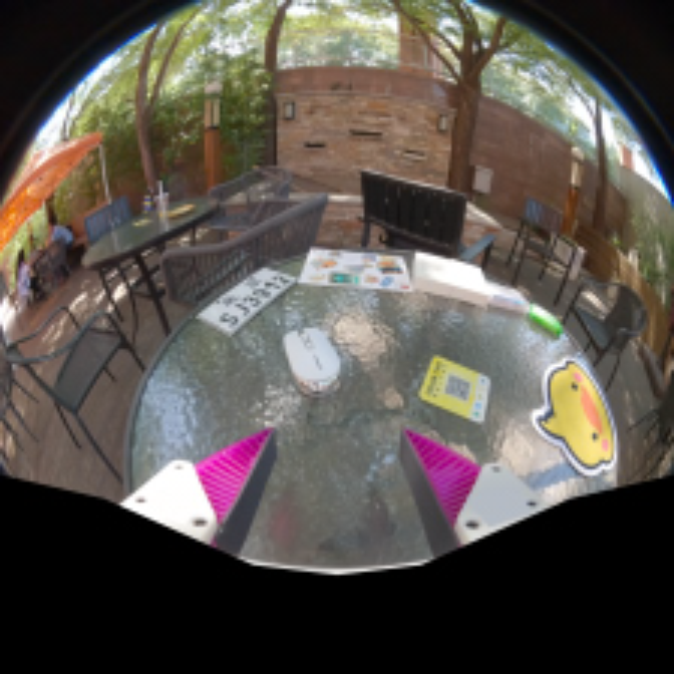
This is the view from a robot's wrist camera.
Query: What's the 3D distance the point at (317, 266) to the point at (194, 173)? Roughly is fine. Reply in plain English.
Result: In the real scene, the point at (317, 266) and the point at (194, 173) are separated by 4.5 m, point to point.
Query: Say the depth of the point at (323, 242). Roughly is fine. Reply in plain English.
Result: The distance between the lens and the point at (323, 242) is 2.3 m.
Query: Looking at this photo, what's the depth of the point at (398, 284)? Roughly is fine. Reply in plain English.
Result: From where the picture was taken, the point at (398, 284) is about 0.5 m away.
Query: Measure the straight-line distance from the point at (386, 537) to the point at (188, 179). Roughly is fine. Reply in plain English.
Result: The actual distance between the point at (386, 537) and the point at (188, 179) is close to 5.0 m.
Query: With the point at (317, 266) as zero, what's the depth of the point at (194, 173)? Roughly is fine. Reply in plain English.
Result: Seen from the camera, the point at (194, 173) lies further off than the point at (317, 266) by about 2.8 m.
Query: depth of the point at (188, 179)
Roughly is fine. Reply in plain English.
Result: The point at (188, 179) appears at a camera distance of 3.3 m.
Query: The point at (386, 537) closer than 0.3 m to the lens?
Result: Yes
